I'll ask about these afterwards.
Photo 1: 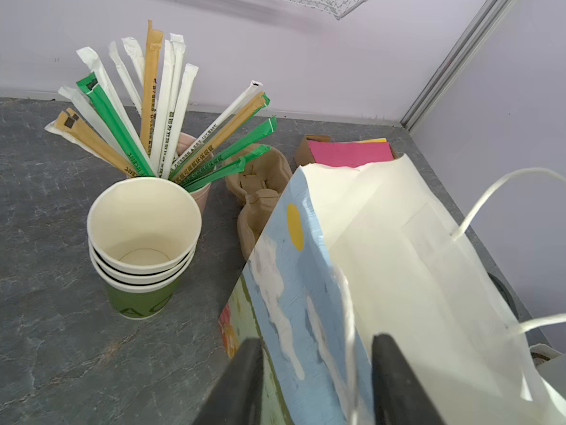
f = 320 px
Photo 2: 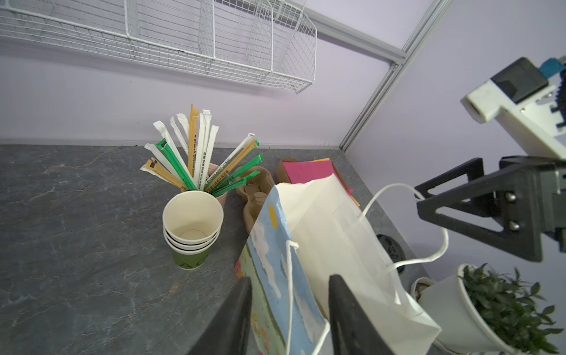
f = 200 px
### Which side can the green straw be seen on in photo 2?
Left

